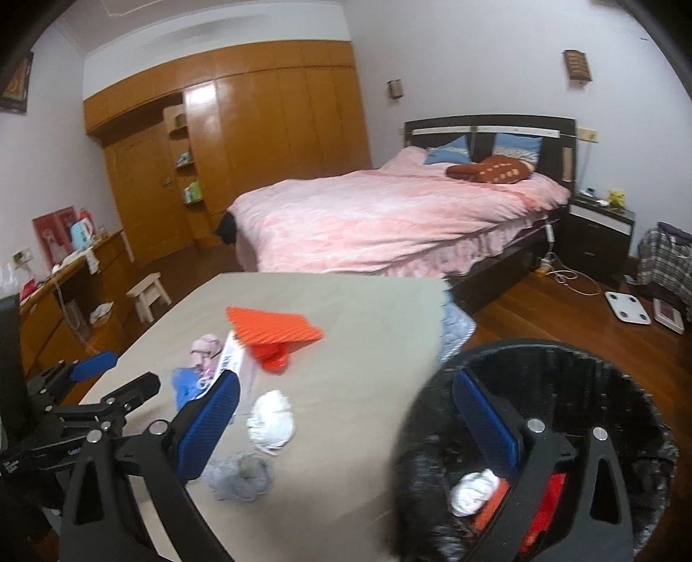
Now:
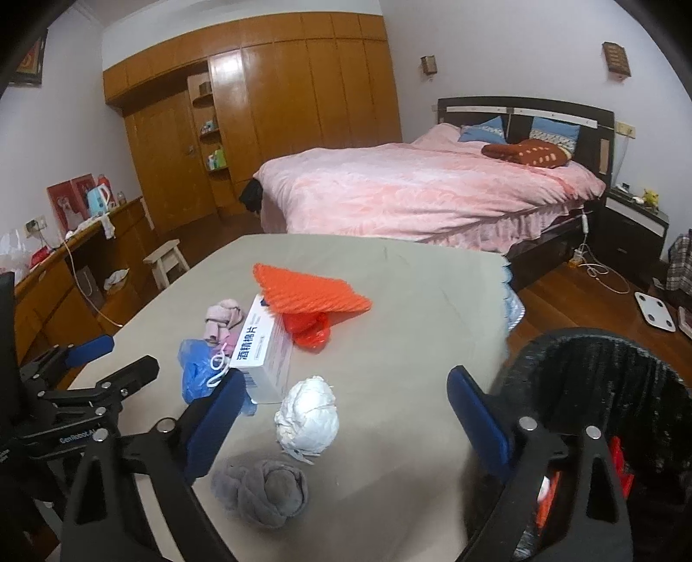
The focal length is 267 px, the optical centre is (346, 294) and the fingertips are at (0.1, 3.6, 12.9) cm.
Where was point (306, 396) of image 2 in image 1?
[267, 404]
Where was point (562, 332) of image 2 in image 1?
[491, 345]
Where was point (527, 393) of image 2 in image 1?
[442, 399]
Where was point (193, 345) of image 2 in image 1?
[183, 372]
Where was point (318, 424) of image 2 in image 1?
[276, 423]
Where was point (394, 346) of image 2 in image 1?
[339, 366]
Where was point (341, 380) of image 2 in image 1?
[298, 394]
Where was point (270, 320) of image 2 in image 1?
[241, 350]
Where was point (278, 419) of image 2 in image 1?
[249, 423]
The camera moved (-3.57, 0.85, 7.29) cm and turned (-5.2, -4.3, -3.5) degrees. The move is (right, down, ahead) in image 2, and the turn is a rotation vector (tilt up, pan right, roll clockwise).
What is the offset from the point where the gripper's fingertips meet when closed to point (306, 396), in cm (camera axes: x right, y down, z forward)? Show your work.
Match in image 1: (267, 404)
Lens distortion: too large to triangulate
Estimated depth ≈ 17.4 cm
Right of the camera ≈ -2.7 cm
Down from the camera ≈ 7.1 cm
From the fingertips = (right, down, depth) − fingertips = (-2.7, 7.1, 17.4) − (0.1, 3.6, 12.9) = (-2.8, 3.5, 4.5) cm
Would the fingertips close on that exact spot? no
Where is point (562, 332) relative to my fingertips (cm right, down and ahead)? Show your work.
Match in image 1: (491, 345)
Lens distortion: too large to triangulate
Estimated depth ≈ 21.5 cm
Right of the camera ≈ 23.4 cm
Down from the camera ≈ 4.1 cm
From the fingertips = (right, down, depth) − fingertips = (23.4, 4.1, 21.5) − (0.1, 3.6, 12.9) = (23.3, 0.5, 8.6) cm
Would the fingertips close on that exact spot? no
